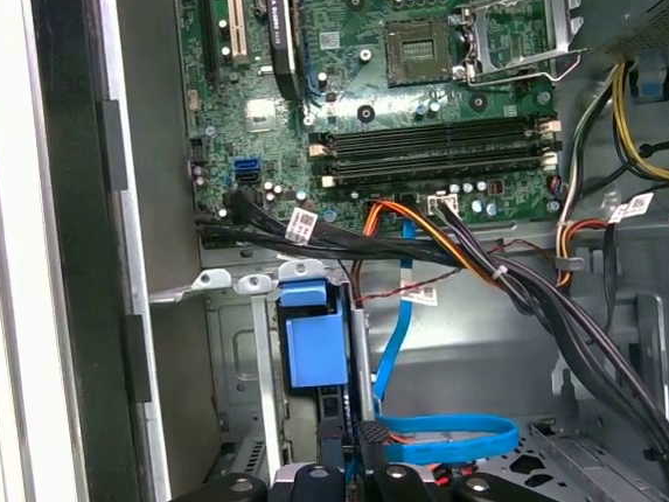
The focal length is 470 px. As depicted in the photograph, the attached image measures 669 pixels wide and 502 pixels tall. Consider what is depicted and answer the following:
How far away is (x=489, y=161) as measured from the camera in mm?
302

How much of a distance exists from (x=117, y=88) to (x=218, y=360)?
0.212 m

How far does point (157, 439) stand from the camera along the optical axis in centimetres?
16.3

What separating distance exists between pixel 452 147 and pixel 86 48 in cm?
22.1

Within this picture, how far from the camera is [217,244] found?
310 mm

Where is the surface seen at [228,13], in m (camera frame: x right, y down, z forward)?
(-0.070, -0.156, 0.305)

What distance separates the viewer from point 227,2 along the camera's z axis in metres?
0.305

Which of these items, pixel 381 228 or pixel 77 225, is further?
pixel 381 228

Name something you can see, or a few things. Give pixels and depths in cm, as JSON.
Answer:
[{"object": "disk", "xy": [315, 350], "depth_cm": 17.3}]

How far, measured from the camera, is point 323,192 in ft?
1.025

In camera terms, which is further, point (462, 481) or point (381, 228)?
point (381, 228)

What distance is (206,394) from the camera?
0.298 meters

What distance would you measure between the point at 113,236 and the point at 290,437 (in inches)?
3.93

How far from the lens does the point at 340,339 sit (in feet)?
0.569

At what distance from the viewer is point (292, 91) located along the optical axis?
271 mm

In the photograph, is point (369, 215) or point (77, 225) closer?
point (77, 225)

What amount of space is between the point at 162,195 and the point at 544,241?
0.812 feet

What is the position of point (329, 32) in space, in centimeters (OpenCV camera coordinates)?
(-0.3, -14.7, 31.4)
